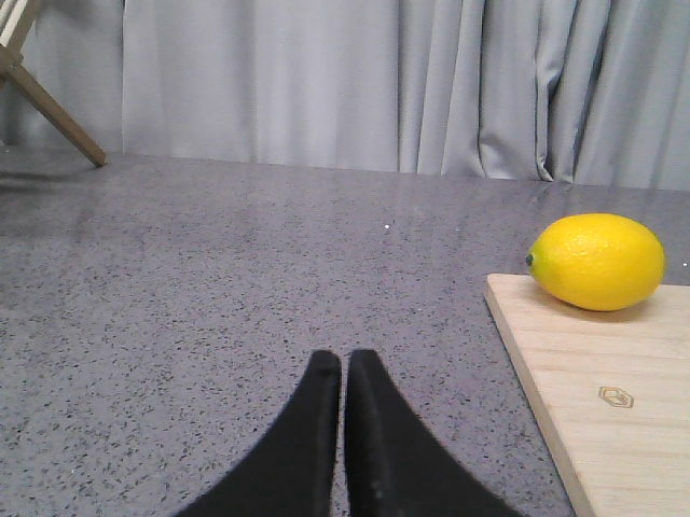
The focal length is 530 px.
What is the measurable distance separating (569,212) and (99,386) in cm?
50.9

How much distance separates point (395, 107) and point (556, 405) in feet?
1.634

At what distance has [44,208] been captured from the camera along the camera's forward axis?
540 mm

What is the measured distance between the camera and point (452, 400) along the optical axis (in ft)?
0.995

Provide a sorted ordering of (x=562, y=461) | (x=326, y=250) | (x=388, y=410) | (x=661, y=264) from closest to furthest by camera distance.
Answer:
(x=388, y=410), (x=562, y=461), (x=661, y=264), (x=326, y=250)

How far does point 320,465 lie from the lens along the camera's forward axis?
72 millimetres

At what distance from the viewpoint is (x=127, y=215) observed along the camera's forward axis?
0.533 meters

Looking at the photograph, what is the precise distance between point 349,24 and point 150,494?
564mm

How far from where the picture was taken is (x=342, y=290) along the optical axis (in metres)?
0.415

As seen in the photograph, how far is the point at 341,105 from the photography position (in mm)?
691

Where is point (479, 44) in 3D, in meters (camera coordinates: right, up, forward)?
(0.162, 0.234, 0.650)

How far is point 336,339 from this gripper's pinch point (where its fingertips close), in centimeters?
23.9

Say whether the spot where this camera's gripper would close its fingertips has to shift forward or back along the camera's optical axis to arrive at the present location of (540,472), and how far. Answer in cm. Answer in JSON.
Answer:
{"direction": "forward", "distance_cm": 14.3}

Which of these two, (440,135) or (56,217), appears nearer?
(56,217)

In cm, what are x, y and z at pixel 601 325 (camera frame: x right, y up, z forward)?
(16.7, -5.8, 35.1)

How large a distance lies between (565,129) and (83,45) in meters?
0.616

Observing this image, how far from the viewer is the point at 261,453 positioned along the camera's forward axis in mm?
75

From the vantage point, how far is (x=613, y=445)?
253mm

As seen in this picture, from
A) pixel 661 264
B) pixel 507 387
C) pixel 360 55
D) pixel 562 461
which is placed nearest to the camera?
pixel 562 461

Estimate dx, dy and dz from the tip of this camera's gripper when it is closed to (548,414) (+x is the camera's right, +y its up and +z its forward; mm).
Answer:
(104, -57, 157)

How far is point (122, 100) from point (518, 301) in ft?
1.867

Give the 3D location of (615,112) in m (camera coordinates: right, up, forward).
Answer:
(0.339, 0.157, 0.676)

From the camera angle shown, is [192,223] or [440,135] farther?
[440,135]

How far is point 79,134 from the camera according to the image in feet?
2.020

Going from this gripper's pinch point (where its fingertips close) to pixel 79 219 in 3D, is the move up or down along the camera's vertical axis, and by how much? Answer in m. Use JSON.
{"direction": "up", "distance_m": 0.050}

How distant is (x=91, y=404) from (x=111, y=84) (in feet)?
1.709
